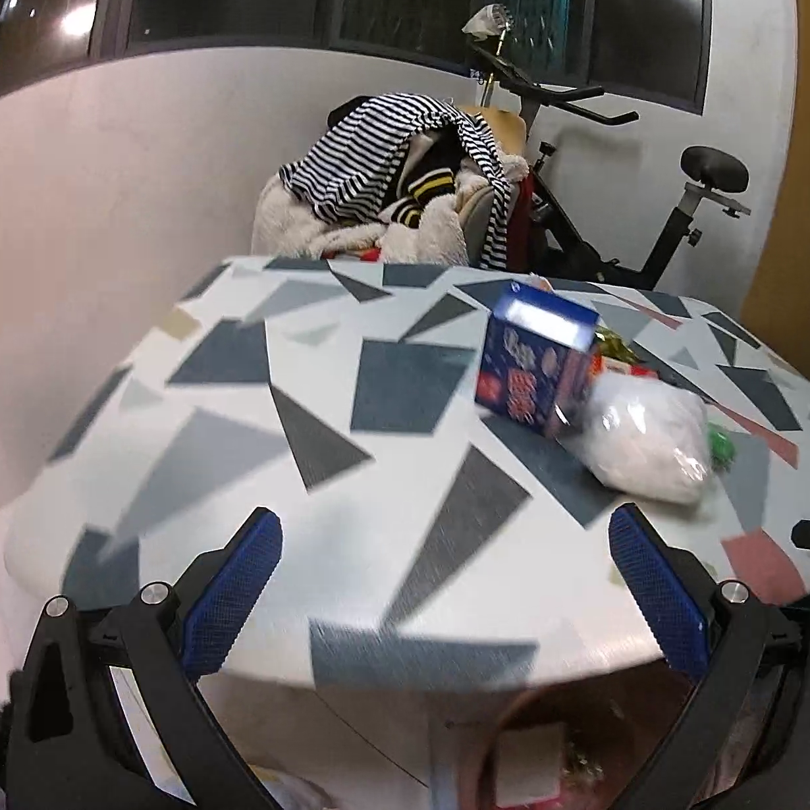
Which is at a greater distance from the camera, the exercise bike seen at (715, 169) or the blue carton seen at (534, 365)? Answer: That's the exercise bike.
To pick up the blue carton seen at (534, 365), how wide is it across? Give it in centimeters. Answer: Around 8 cm across.
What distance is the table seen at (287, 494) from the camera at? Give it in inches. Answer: Its depth is about 10 in.
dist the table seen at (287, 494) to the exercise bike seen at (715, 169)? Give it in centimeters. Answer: My estimate is 112 cm.
